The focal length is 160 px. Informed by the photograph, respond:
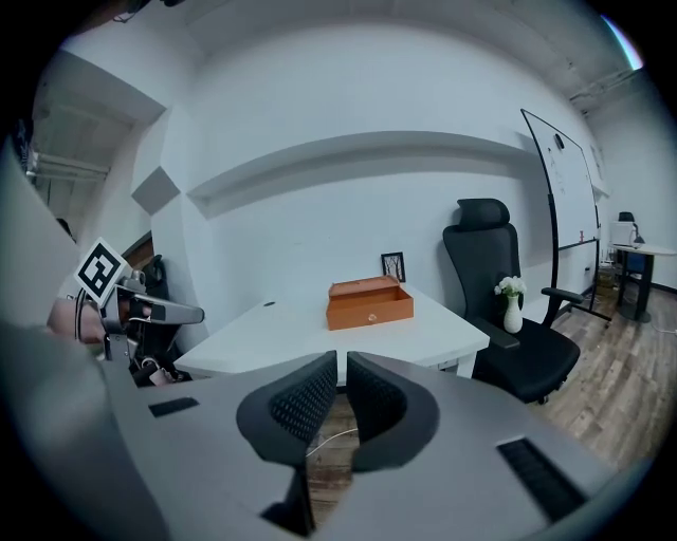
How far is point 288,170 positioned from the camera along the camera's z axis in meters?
0.806

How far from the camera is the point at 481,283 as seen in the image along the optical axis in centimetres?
70.0

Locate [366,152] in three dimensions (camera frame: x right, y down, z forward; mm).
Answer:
(155, -678, 776)

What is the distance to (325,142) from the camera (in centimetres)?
64.2

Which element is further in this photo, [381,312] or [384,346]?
[381,312]

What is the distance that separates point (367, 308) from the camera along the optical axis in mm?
424

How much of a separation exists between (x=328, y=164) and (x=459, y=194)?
0.812 m

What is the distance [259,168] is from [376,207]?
0.679 meters

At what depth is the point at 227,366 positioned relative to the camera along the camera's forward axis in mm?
304

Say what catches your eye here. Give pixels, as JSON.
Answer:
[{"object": "orange box", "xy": [368, 303]}]

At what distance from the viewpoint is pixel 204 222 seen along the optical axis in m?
0.843

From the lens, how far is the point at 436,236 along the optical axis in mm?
838

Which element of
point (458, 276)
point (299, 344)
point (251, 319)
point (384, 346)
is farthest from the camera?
point (458, 276)

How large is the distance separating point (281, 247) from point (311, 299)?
1.131ft

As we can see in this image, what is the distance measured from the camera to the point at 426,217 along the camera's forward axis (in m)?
0.823

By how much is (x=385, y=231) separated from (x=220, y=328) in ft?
3.845

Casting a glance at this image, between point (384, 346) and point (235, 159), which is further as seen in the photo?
point (235, 159)

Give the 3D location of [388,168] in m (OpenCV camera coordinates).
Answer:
(0.279, -0.585, 0.788)
